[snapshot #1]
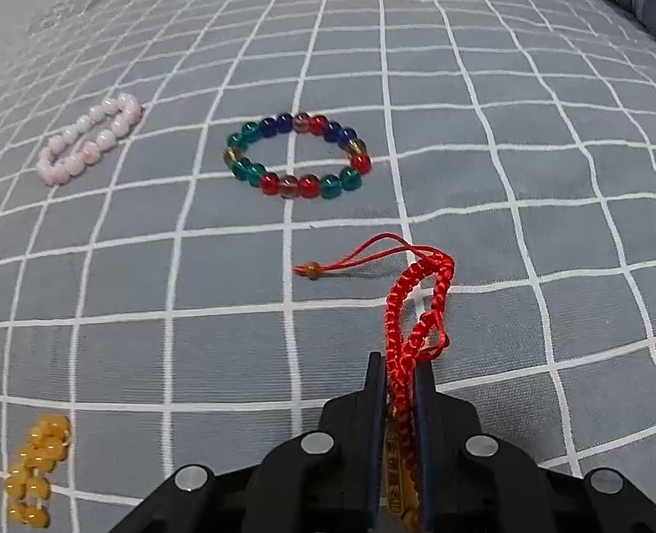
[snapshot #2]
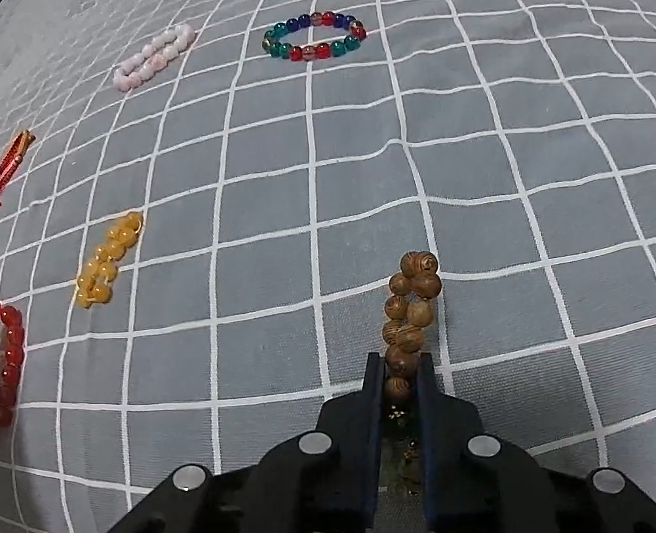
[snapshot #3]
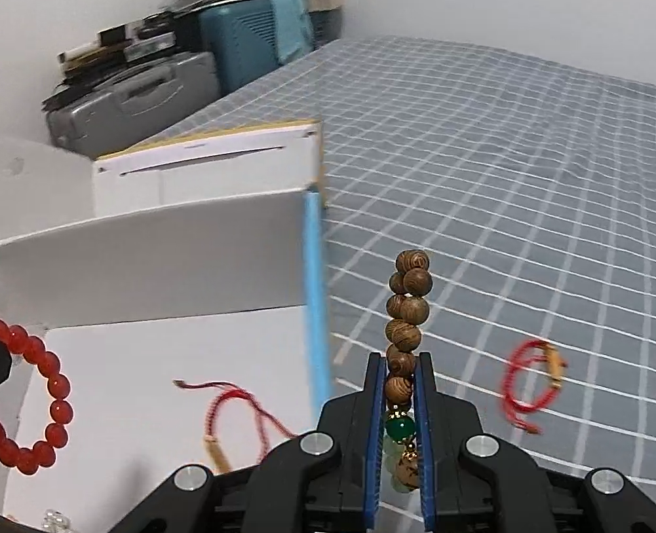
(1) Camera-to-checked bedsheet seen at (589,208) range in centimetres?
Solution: 46.7 centimetres
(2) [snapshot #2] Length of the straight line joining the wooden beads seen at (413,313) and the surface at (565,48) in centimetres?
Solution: 20.7 centimetres
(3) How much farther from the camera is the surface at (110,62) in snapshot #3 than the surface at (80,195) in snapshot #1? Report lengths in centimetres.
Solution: 64.3 centimetres
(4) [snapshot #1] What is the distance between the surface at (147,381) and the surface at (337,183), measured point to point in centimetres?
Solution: 11.5 centimetres
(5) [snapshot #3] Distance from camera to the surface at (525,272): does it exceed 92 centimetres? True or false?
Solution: false
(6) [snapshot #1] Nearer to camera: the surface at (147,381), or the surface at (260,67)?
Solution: the surface at (147,381)
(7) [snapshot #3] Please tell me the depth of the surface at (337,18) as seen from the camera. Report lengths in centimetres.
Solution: 122.3 centimetres
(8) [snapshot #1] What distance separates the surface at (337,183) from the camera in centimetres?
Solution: 17.6 centimetres
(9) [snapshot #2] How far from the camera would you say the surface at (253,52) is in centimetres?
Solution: 25.2 centimetres
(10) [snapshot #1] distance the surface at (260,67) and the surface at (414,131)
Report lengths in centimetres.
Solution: 11.8 centimetres
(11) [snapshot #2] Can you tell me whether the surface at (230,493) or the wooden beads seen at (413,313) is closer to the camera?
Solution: the surface at (230,493)
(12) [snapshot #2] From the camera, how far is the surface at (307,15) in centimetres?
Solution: 25.3 centimetres
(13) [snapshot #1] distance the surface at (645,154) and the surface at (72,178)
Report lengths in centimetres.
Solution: 32.9 centimetres
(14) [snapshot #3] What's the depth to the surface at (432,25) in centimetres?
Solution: 105.9 centimetres
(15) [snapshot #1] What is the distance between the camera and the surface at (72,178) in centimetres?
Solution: 20.0 centimetres
